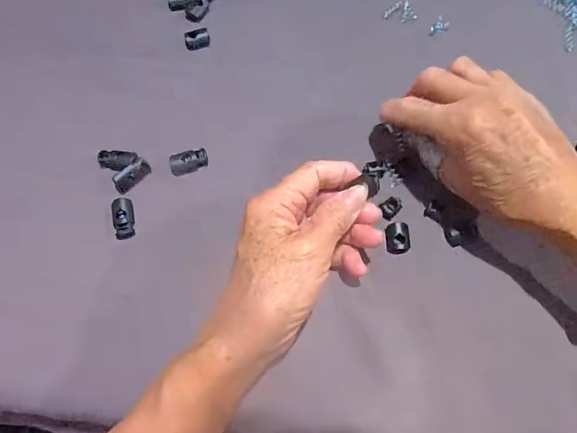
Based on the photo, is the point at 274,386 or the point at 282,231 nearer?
the point at 282,231

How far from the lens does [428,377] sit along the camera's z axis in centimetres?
28.9

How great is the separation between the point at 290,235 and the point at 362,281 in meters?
0.08

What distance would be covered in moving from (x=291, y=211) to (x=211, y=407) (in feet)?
0.38

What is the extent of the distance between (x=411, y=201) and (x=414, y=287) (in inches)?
2.50

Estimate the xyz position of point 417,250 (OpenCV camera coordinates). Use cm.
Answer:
(9.2, 2.4, 31.3)

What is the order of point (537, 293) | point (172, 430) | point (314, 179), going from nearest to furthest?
point (172, 430)
point (314, 179)
point (537, 293)

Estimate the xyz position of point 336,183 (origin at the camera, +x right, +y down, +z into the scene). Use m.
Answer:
(0.031, -0.021, 0.280)

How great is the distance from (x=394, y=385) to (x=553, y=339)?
0.11 metres

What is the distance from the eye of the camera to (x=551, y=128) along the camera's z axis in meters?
0.27

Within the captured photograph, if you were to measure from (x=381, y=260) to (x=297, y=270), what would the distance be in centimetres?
9.5

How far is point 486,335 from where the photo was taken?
0.30 m

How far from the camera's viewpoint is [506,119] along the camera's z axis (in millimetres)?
257

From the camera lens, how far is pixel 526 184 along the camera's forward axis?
0.829 feet

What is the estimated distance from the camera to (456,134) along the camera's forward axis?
26.3 centimetres

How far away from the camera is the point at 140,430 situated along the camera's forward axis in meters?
0.23

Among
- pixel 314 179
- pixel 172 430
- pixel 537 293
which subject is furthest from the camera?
pixel 537 293

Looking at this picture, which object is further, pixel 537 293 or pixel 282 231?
pixel 537 293

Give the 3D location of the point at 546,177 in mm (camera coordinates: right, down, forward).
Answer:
(147, -23, 251)

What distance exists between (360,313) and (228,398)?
4.11 inches

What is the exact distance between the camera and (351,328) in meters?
0.29

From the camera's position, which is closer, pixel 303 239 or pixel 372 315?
pixel 303 239

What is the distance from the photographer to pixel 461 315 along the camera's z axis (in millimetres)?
302
